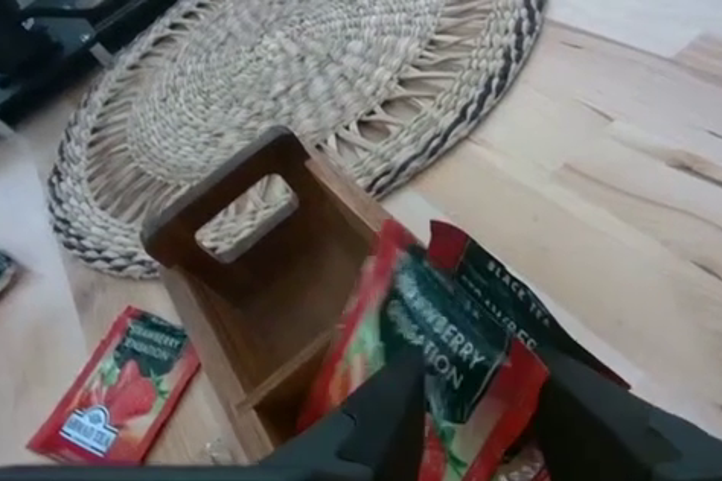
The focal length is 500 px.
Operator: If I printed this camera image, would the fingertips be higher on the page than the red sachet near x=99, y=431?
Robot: yes
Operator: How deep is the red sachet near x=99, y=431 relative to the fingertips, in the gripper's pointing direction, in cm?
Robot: 8.2 cm
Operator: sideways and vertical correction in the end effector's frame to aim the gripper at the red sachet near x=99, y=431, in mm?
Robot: left 156 mm, down 83 mm
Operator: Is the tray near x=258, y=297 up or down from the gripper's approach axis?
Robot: down
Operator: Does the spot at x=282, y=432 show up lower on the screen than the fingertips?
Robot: yes
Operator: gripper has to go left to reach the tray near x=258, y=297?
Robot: yes
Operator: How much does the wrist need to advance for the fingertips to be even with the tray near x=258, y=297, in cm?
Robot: 10.2 cm
